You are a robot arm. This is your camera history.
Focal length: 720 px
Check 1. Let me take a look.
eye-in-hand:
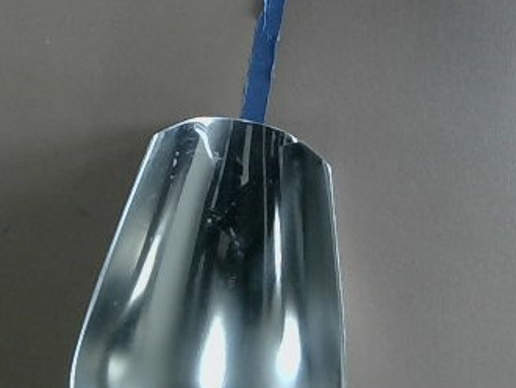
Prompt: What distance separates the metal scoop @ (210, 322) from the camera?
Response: 11.0 inches

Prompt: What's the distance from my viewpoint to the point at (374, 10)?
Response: 11.8 inches

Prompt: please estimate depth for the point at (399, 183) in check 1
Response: 12.0 inches

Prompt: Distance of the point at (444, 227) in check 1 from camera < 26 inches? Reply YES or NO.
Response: YES

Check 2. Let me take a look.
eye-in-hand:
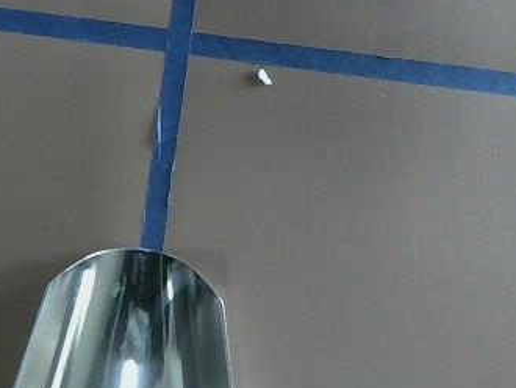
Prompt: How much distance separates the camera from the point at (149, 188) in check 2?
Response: 12.1 inches

